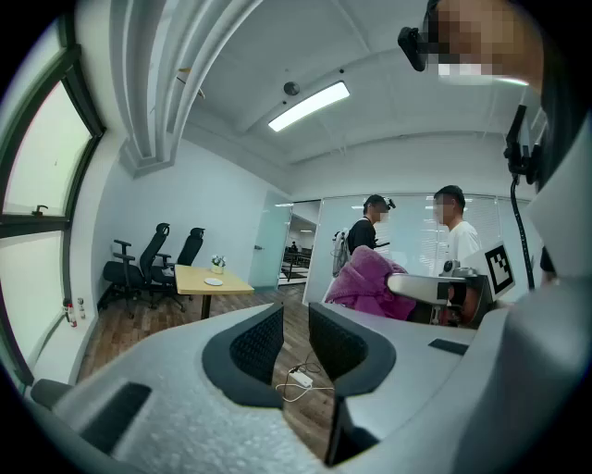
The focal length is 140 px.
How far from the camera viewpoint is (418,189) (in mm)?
1875

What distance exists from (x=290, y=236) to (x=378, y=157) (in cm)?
312.4

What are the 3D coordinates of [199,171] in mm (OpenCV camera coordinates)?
(-1673, -1083, 2013)

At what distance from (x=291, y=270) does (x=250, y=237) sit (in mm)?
1995

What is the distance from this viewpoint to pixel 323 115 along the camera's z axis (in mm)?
2059

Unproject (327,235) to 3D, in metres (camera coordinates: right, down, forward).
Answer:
(0.636, 0.022, 2.803)

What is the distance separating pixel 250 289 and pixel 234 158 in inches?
101.42

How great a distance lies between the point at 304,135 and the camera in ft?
8.913

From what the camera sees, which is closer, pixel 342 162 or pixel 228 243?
pixel 228 243

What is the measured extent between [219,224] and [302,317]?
2.236 metres

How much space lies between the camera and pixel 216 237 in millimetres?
2343

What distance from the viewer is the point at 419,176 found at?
187.9 centimetres

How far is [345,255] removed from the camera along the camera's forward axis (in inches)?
44.85

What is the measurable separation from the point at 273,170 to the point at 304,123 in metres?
1.333

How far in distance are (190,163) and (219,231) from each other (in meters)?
1.315

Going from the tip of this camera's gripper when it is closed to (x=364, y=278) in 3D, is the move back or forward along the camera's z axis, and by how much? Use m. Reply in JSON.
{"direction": "forward", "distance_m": 0.052}

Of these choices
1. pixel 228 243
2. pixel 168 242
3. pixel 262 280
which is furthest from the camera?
pixel 262 280

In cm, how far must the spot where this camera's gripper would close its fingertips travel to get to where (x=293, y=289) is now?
398.7

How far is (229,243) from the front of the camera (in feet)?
8.293

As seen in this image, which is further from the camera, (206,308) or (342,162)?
(342,162)

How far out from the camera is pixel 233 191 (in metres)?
2.517

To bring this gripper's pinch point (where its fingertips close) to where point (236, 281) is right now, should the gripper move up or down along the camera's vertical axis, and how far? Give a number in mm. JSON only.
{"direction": "down", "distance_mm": 399}

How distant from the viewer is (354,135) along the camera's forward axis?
7.513 feet

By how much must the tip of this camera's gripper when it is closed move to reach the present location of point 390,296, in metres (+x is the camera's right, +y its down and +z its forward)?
(0.108, 0.023, 0.035)

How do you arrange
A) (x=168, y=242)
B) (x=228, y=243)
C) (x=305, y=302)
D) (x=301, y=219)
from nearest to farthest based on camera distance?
(x=168, y=242) → (x=228, y=243) → (x=305, y=302) → (x=301, y=219)

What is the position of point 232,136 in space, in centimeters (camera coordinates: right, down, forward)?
(-131.7, -202.2, 239.7)

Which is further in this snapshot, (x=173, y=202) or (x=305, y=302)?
(x=305, y=302)
